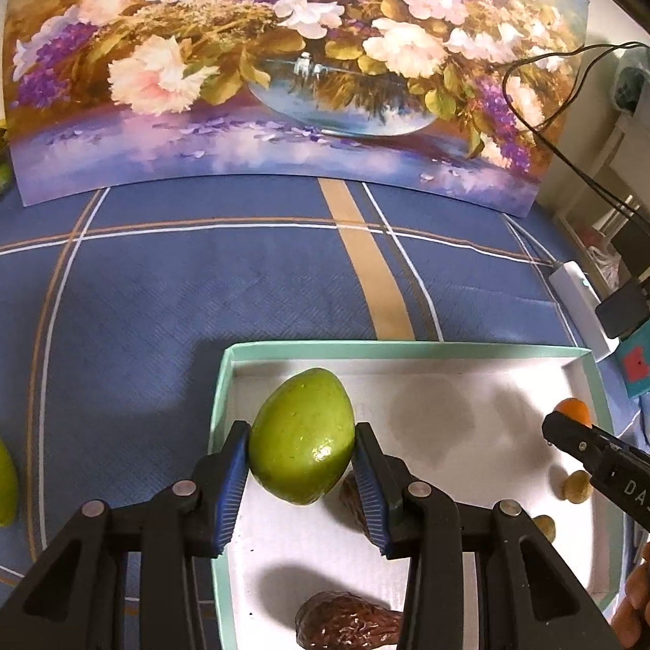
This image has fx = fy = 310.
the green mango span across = 4cm.
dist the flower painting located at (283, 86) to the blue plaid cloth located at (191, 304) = 19cm.
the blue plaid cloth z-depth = 17cm.
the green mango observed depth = 10cm.
